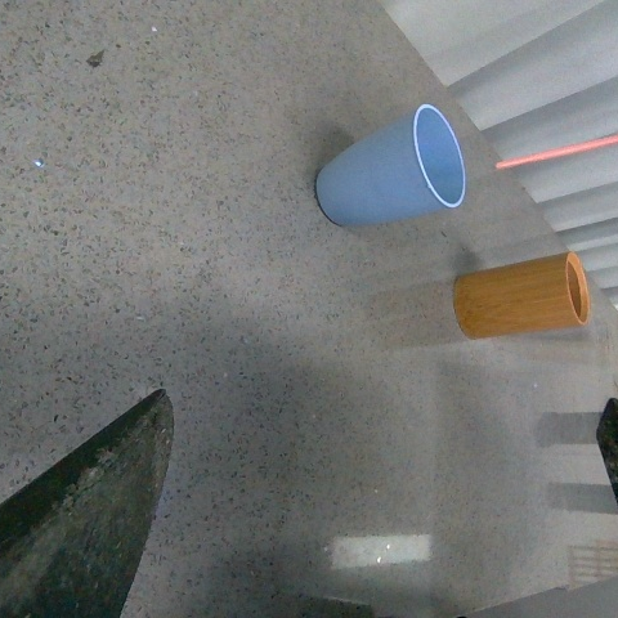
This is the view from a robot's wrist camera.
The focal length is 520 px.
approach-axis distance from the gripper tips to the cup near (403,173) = 285 millimetres.
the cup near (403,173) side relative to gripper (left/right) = Right.
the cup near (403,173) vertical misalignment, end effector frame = 27 millimetres down.
